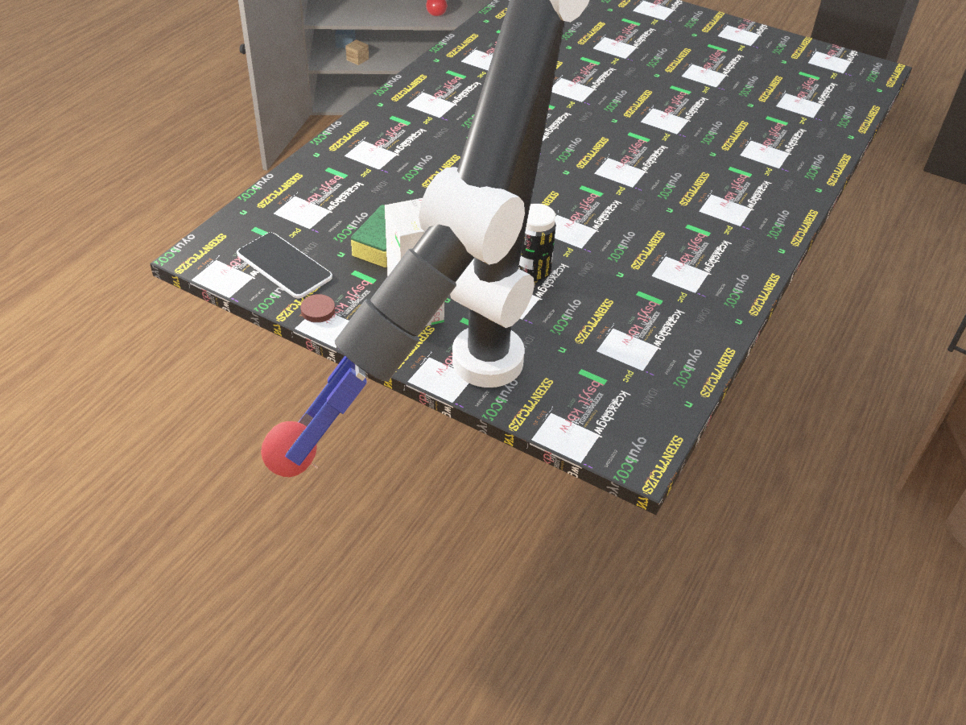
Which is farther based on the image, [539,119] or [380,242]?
[380,242]

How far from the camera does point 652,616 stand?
1974 millimetres

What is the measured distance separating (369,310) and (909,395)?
1734 mm

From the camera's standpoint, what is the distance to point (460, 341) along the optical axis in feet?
4.921

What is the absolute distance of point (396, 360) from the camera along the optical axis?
1.131 metres

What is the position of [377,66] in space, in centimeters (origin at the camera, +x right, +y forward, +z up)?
(-32.1, 308.3, 90.3)

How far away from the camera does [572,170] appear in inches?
73.74

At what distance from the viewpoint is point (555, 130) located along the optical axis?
196.5 centimetres

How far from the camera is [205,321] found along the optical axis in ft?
8.219

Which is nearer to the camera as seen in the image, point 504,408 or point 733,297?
point 504,408

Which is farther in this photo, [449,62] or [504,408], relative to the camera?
[449,62]

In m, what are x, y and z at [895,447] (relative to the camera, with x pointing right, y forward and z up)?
(0.938, 2.298, -0.193)

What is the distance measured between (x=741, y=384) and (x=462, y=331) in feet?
3.655

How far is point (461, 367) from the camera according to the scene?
1.474 metres

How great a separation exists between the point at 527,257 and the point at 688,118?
0.613 meters

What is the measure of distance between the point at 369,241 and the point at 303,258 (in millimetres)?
114

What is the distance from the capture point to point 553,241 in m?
1.607
